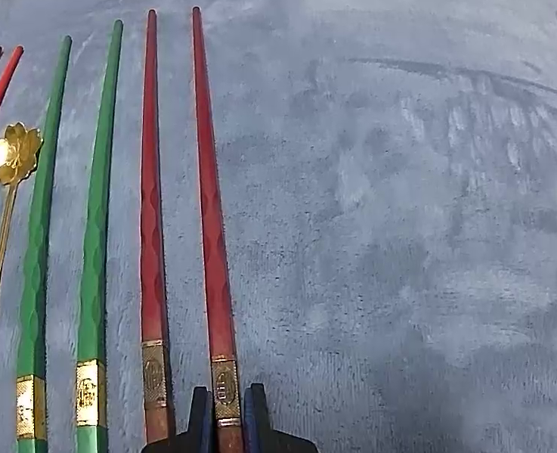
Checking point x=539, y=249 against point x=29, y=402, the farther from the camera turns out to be point x=539, y=249.
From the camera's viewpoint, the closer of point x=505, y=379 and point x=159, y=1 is point x=505, y=379.
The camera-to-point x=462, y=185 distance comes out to 17 centimeters.
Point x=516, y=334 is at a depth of 13 centimeters.
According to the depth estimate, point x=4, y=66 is 23 centimeters from the camera.
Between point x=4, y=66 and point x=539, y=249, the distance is 29 centimeters.
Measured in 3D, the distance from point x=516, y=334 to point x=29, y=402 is 15 centimeters.
